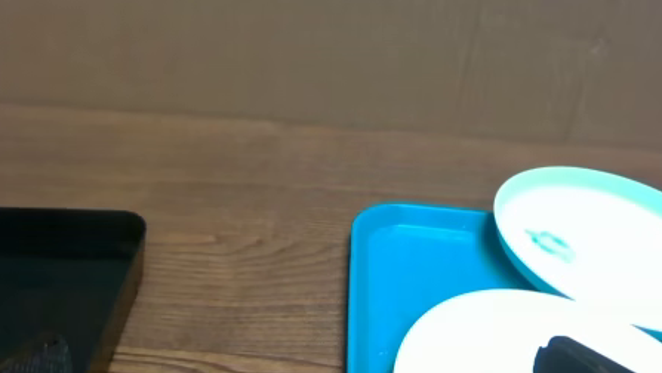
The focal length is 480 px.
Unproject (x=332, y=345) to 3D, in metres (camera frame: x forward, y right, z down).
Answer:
(0.310, 0.001, 0.103)

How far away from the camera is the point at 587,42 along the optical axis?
0.571 meters

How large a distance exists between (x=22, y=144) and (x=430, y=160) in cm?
45.2

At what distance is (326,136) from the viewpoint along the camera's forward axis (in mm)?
582

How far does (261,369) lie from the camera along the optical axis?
0.289 meters

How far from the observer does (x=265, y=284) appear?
1.154 ft

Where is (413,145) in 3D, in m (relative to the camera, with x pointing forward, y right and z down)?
(0.580, 0.098, -0.048)

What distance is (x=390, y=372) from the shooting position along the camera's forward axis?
293mm

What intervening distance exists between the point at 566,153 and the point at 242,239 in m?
0.418

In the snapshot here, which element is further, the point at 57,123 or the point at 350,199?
the point at 57,123

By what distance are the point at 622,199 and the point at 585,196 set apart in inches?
1.19

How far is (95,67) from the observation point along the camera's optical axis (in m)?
0.588

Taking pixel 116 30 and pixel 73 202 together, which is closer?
pixel 73 202

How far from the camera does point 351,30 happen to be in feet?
1.854

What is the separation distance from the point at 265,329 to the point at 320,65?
36.4 cm

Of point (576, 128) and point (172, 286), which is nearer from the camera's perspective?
point (172, 286)

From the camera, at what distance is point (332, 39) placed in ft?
1.870
